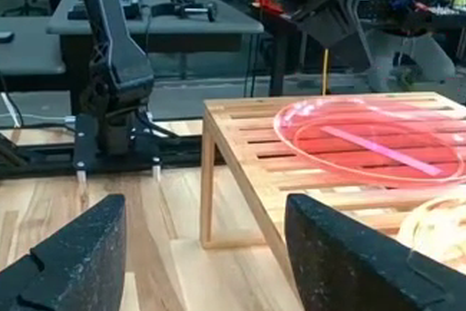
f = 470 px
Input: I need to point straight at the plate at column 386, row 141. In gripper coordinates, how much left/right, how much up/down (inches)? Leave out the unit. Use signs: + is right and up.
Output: (6.4, -3.1)
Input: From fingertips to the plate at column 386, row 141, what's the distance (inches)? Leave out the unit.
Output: 12.0
